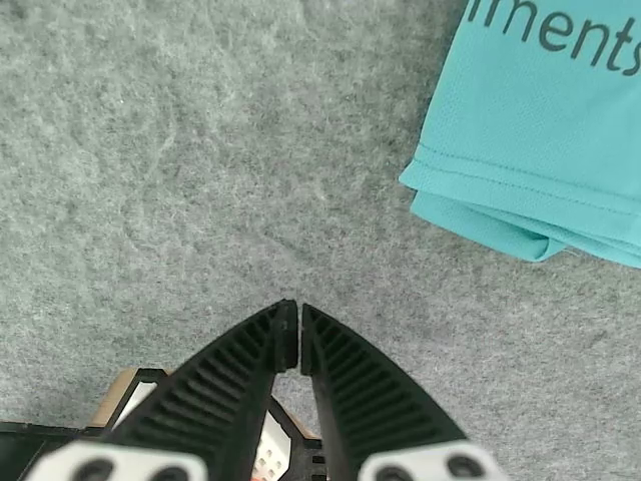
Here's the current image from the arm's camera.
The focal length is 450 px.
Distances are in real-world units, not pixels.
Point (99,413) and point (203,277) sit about one hundred twenty-three millimetres from each other.
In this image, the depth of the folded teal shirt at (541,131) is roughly one hundred seventy-two millimetres.
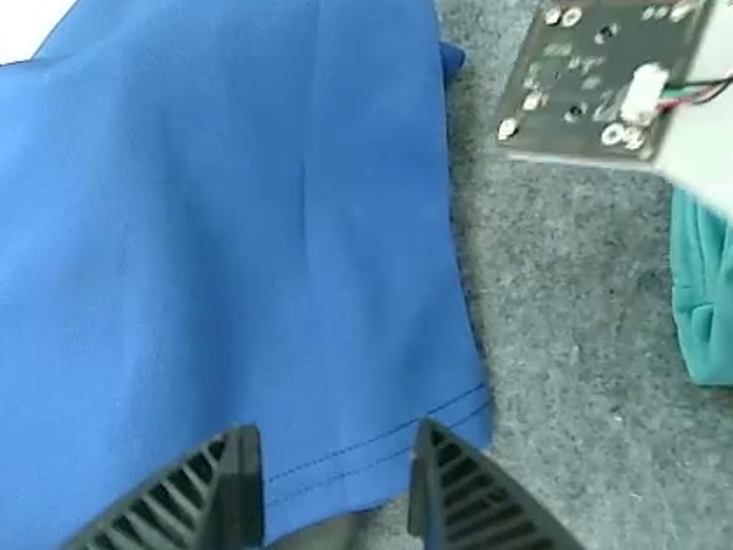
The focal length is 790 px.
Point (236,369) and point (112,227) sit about fifty-five millimetres from each other.
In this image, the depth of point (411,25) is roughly two hundred forty-three millimetres.
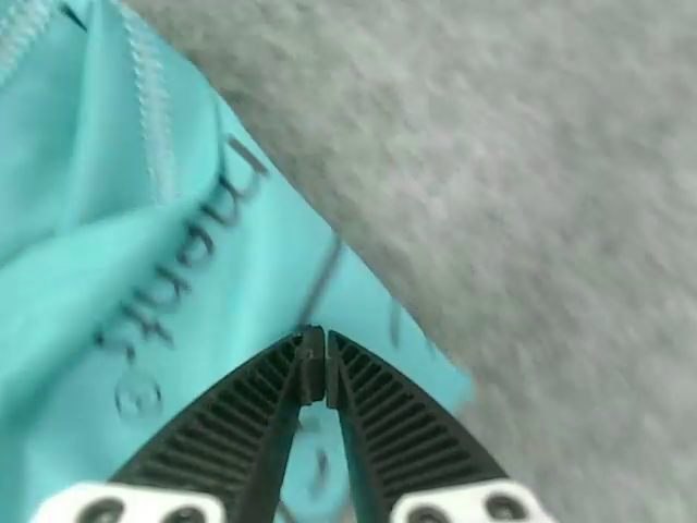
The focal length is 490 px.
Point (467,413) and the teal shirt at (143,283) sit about one hundred seven millimetres from each other.
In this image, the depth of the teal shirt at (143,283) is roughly one hundred twenty-one millimetres.
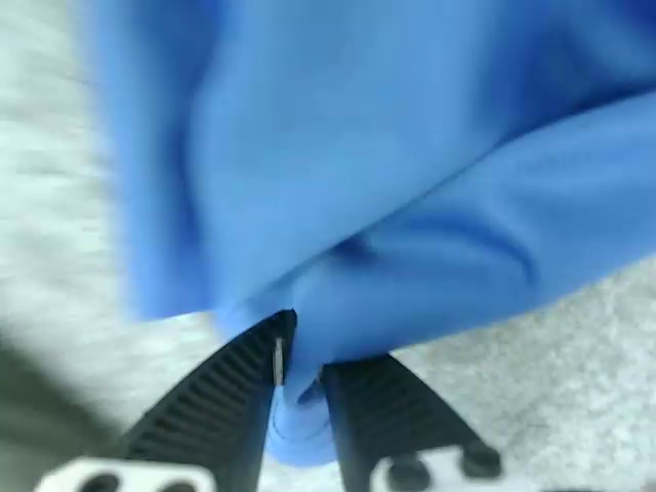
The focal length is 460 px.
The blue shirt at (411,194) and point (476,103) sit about twenty-nine millimetres from each other.
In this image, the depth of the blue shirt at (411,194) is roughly one hundred thirty-four millimetres.
